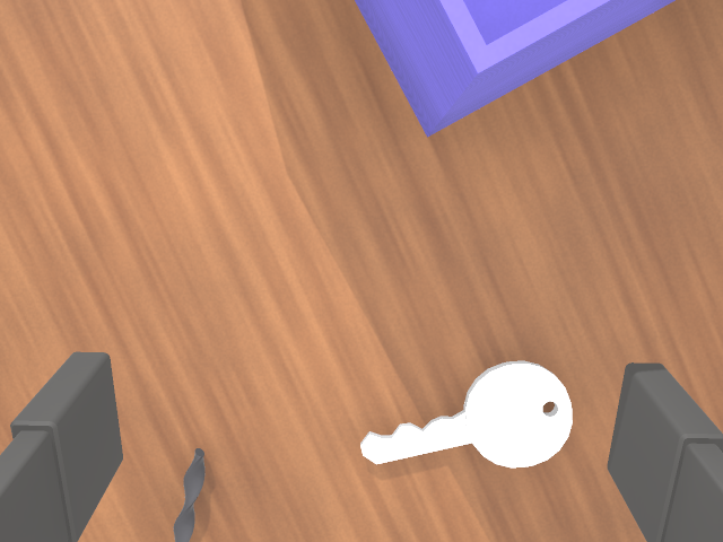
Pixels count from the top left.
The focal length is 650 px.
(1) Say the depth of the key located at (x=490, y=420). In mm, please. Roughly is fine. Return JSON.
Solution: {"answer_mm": 170}
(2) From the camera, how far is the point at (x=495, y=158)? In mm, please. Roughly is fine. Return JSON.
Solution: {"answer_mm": 167}
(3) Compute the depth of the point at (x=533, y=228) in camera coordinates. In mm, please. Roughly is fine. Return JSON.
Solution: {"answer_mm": 169}
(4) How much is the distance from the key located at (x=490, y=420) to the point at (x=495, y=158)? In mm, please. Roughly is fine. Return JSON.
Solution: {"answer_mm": 68}
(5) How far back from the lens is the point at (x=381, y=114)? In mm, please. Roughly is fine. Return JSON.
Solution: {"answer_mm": 167}
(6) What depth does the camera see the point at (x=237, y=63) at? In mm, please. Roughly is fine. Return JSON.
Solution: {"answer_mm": 166}
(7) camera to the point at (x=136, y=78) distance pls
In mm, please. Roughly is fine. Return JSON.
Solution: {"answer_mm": 166}
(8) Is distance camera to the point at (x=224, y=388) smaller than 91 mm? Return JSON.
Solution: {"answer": false}
